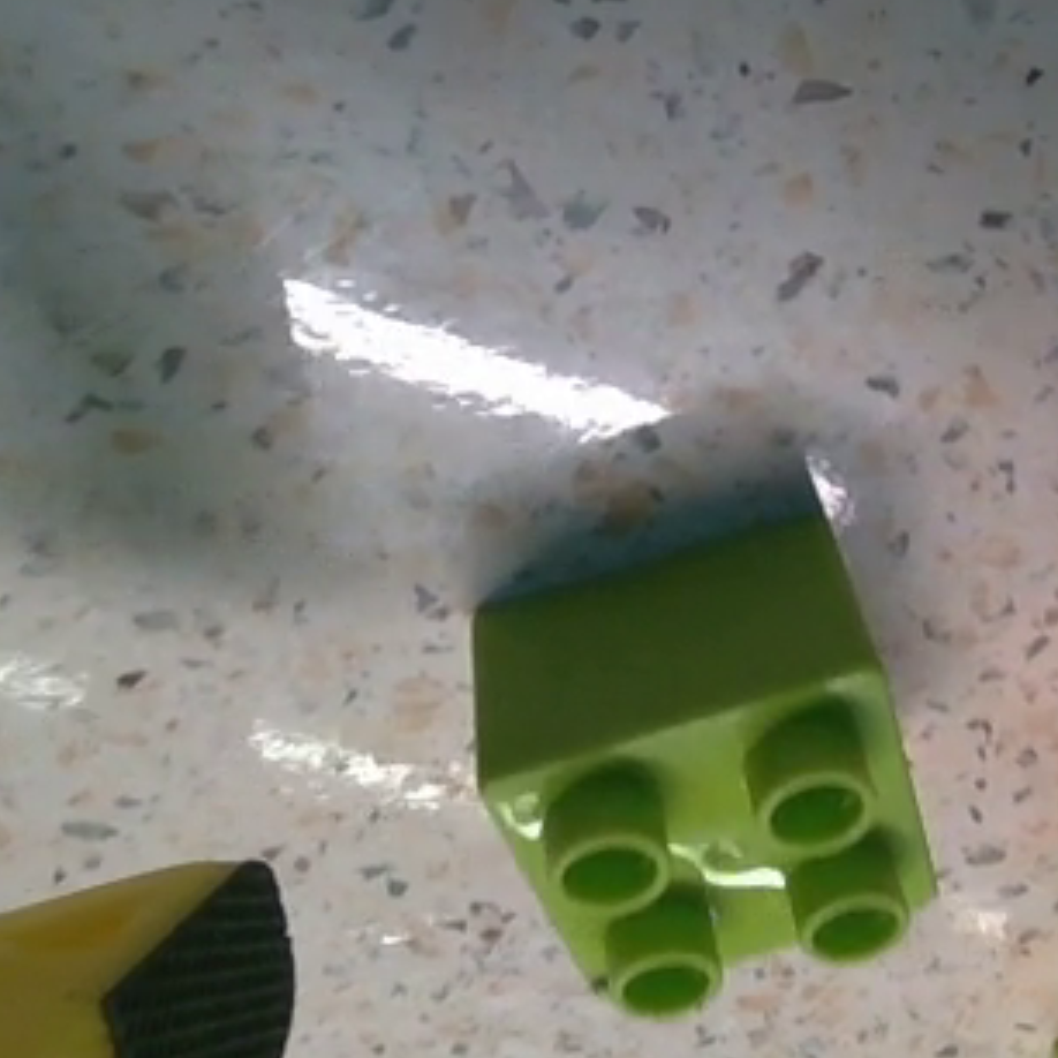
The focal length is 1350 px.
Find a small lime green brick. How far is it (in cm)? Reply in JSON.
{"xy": [689, 772], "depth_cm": 10.1}
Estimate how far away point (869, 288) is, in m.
0.102
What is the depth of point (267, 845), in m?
0.127
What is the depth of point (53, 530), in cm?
10.3
